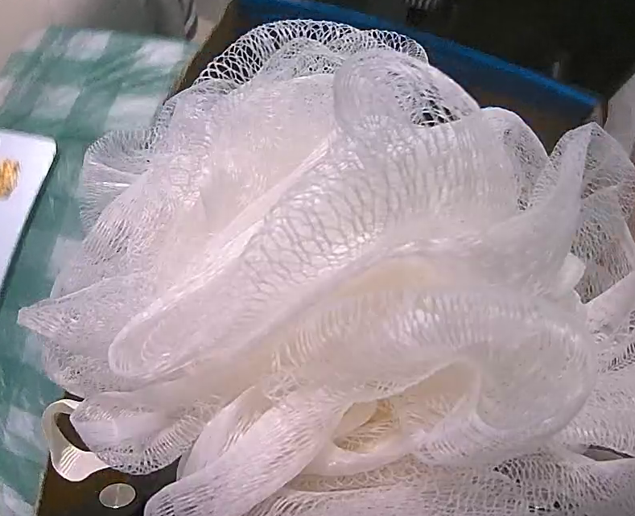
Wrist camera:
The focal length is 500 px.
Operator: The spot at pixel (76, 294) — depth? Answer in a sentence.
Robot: It's about 3.7 in away.
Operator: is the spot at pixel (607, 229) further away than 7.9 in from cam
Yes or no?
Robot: No.
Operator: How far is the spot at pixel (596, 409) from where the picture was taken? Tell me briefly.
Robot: 2.8 in or so.
